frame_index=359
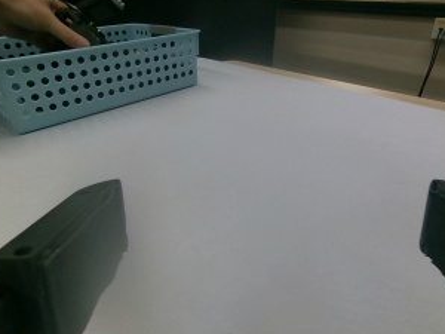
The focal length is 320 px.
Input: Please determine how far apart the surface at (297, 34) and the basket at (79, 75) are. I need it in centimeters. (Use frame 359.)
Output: About 148.1cm apart.
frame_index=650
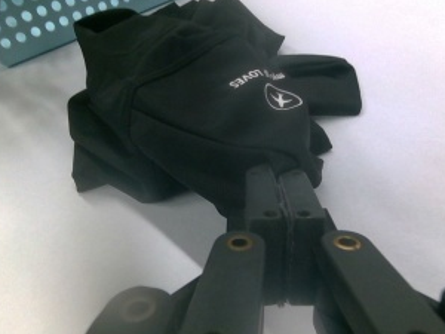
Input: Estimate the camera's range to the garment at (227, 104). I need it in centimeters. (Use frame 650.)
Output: 14.6cm or so.
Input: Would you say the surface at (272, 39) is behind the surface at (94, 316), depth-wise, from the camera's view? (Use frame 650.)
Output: Yep
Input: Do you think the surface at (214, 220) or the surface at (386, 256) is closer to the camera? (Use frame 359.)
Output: Pretty sure it's the surface at (386, 256).
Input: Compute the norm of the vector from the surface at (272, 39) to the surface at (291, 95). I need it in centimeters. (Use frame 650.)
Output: My estimate is 14.9cm.
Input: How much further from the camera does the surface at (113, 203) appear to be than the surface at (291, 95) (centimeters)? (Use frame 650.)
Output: 4.5cm.
